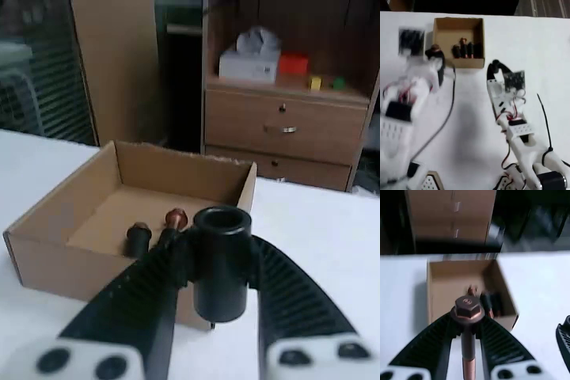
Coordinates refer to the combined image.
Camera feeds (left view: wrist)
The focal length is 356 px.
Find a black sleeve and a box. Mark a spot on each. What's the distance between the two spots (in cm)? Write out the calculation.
Black sleeve: at (221, 273), depth ≈ 12.0 cm
Box: at (51, 229), depth ≈ 28.5 cm
Gap across the image ≈ 14.0 cm
Depth gap = 28.5 − 12.0 = 16.5 cm
Straight-line distance = √(gap across the image² + depth gap²) = √(14.0² + 16.5²) = 21.6 cm
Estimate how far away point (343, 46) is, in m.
1.207
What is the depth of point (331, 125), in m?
1.079
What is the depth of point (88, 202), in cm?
33.4
